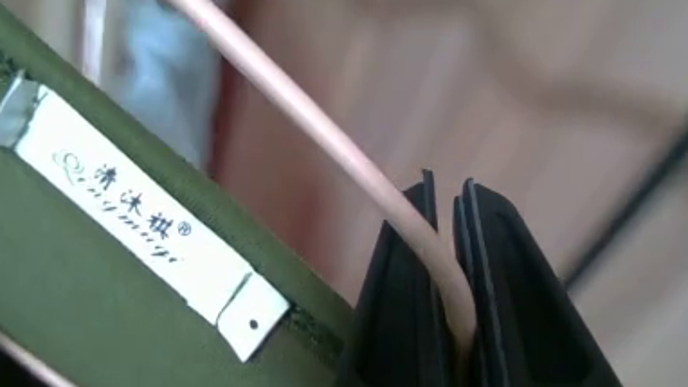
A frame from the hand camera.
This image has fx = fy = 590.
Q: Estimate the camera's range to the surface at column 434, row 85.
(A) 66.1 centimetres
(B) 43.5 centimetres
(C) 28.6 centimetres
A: A
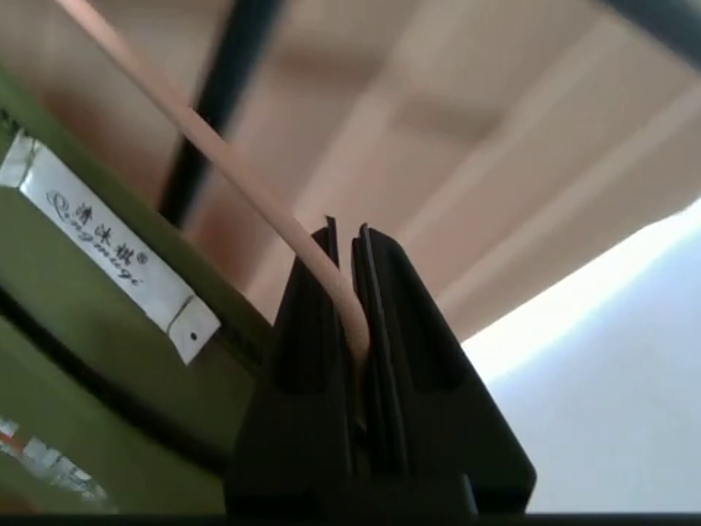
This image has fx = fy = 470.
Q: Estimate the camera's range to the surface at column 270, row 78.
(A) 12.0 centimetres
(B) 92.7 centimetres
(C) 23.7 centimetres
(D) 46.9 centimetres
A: D
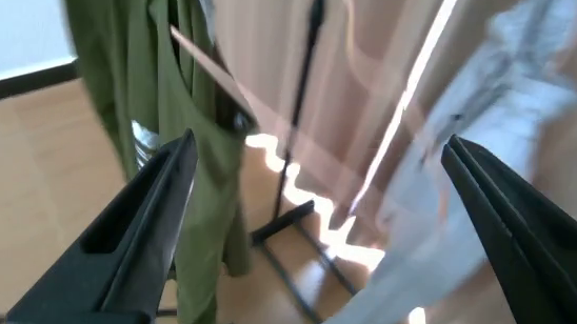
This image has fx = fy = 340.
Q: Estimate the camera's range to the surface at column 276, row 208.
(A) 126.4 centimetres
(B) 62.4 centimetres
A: A
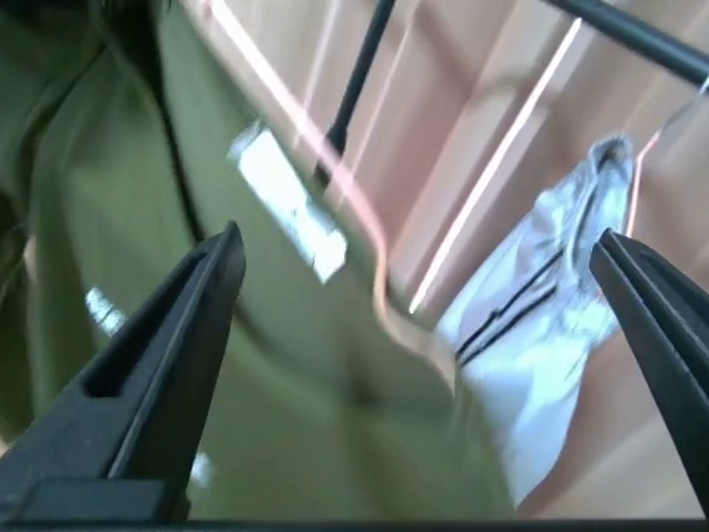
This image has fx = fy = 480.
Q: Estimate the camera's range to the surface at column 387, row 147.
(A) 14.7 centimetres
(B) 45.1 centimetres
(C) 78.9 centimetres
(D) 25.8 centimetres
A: C
